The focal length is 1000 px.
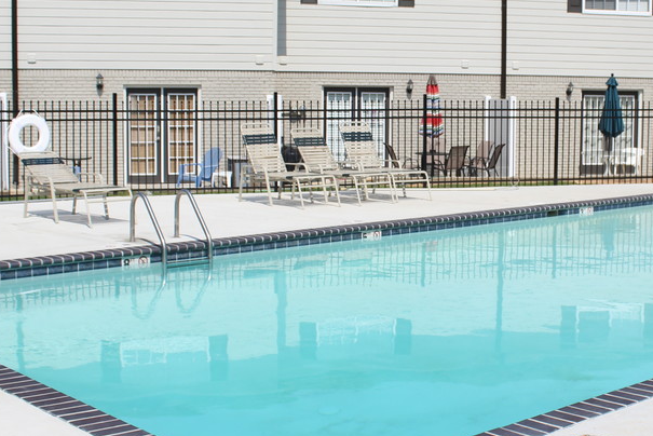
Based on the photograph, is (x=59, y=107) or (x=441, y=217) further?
(x=59, y=107)

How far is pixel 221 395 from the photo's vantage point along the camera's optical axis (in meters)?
6.99

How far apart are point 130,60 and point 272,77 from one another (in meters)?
2.80

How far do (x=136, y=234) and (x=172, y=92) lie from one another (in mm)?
8988

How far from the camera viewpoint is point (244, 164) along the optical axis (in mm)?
19609

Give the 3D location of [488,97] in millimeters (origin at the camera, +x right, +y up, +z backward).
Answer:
(3636, 2707, -22249)

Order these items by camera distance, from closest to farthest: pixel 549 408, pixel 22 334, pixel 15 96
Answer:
pixel 549 408, pixel 22 334, pixel 15 96

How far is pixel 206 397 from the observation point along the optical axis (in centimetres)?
695

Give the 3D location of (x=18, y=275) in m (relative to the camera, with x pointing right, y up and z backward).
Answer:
(-3.02, -0.56, -10.43)

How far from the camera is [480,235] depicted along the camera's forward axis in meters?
13.5

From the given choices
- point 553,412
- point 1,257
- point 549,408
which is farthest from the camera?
point 1,257

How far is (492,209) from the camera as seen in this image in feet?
46.8

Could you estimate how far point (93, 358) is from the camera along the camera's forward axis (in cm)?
795

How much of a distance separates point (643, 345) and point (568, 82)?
15.3 meters

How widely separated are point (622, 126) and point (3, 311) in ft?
48.3

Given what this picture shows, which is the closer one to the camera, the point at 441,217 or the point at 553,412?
the point at 553,412

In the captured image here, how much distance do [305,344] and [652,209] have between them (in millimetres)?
9692

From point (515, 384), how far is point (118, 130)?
14.5 metres

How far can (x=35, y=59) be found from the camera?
20070 millimetres

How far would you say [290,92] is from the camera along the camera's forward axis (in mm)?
20933

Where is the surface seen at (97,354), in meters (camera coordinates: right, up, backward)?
(-1.74, -1.04, -8.07)

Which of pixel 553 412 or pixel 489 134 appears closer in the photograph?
pixel 553 412

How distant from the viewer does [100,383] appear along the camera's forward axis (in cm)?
733
